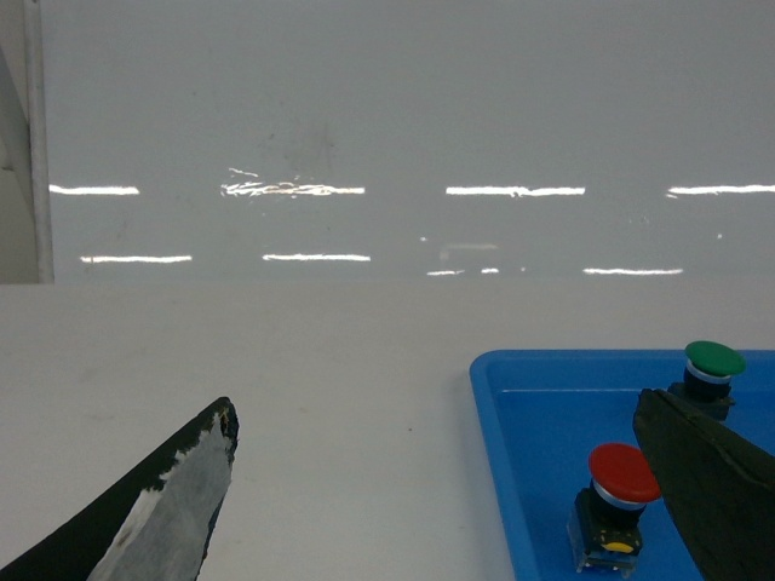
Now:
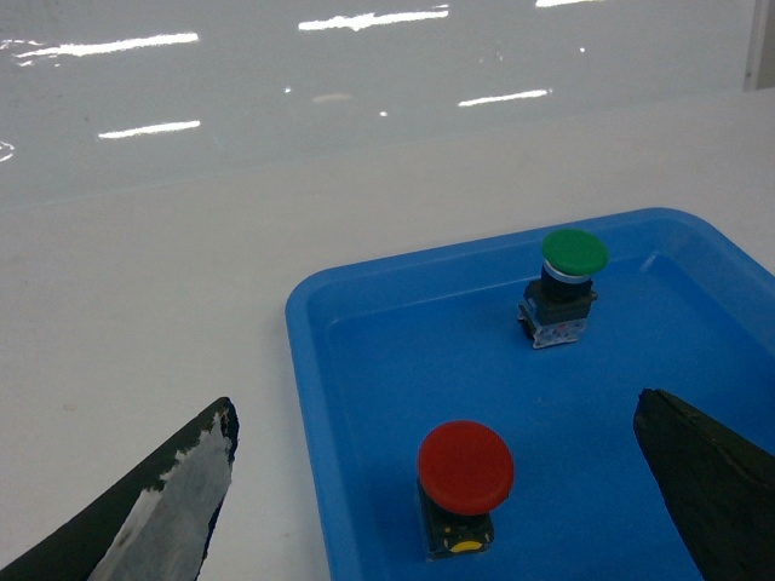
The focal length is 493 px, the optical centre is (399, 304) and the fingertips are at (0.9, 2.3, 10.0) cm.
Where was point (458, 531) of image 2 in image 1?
[612, 534]
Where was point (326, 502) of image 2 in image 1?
[507, 513]
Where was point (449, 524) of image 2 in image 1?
[605, 528]
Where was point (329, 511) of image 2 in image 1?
[510, 519]
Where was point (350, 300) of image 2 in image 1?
[517, 377]
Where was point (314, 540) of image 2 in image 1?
[489, 550]
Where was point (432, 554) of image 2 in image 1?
[585, 561]
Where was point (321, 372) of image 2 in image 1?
[499, 416]
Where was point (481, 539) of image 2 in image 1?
[632, 543]
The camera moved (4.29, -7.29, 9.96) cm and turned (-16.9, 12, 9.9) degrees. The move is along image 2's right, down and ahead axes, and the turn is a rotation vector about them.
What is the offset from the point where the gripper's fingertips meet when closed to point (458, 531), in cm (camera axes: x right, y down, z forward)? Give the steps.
Same point in image 1: (612, 534)
Lens distortion: small
With the camera's turn undone = (612, 534) rotated by (16.9, -12, -9.9) degrees = (506, 340)
Disparity in y = 340 - 531 = -191 px
Pixels from centre = 340 - 304 = 36 px
Depth = (focal length * move down - pixels from centre * move ahead) / disparity = (493 * (-7.29) - 36 * 9.96) / (-191) = (-3593.97 - 358.56) / (-191) = -3952.53 / (-191) = 20.7 cm
Right of the camera = (x - centre x) * depth / focal length = (458 - 399) * 20.7 / 493 = 2.5 cm
Down from the camera = (y - centre y) * depth / focal length = (531 - 304) * 20.7 / 493 = 9.5 cm
From the fingertips = (right, down, depth) - fingertips = (2.5, 9.5, 20.7) - (0.9, 2.3, 10.0) = (1.6, 7.2, 10.7) cm
Between the fingers? no
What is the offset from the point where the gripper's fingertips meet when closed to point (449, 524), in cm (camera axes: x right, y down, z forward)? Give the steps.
Same point in image 1: (605, 528)
Lens distortion: small
With the camera's turn undone = (605, 528) rotated by (16.9, -12, -9.9) degrees = (500, 337)
Disparity in y = 337 - 524 = -187 px
Pixels from centre = 337 - 304 = 33 px
Depth = (focal length * move down - pixels from centre * move ahead) / disparity = (493 * (-7.29) - 33 * 9.96) / (-187) = (-3593.97 - 328.68) / (-187) = -3922.65 / (-187) = 21.0 cm
Right of the camera = (x - centre x) * depth / focal length = (449 - 399) * 21.0 / 493 = 2.1 cm
Down from the camera = (y - centre y) * depth / focal length = (524 - 304) * 21.0 / 493 = 9.4 cm
From the fingertips = (right, down, depth) - fingertips = (2.1, 9.4, 21.0) - (0.9, 2.3, 10.0) = (1.2, 7.1, 11.0) cm
Between the fingers? no
